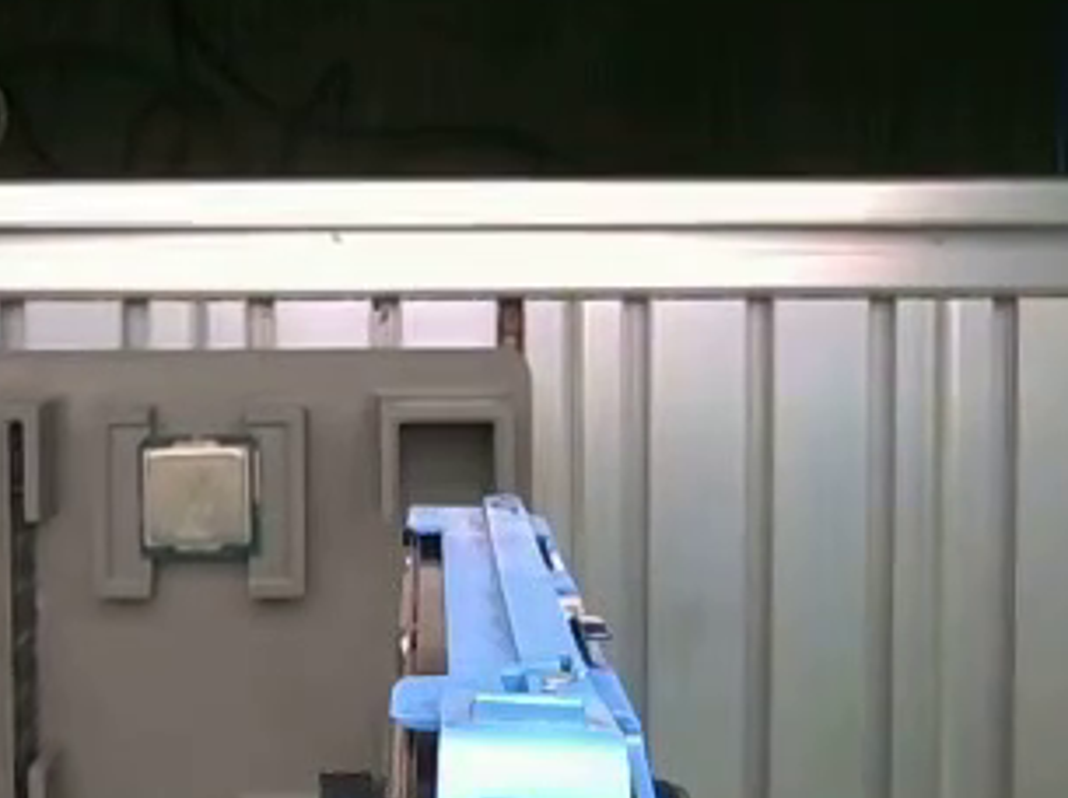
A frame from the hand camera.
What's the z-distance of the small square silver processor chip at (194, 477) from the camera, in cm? Around 42.3cm.
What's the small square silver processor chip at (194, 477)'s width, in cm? I'd put it at 3.4cm.
